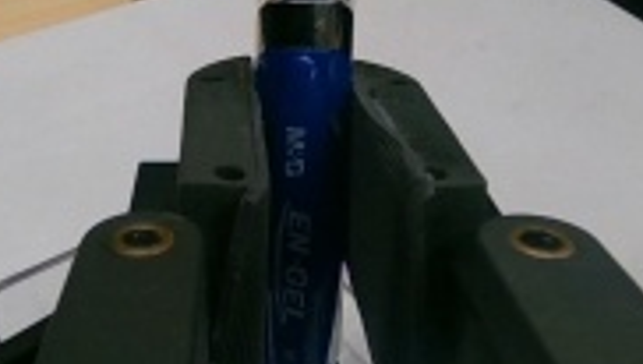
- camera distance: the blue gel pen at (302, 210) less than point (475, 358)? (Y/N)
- N
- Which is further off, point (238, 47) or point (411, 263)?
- Point (238, 47)
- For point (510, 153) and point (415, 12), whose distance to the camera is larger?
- Point (415, 12)
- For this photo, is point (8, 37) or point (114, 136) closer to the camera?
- Point (114, 136)
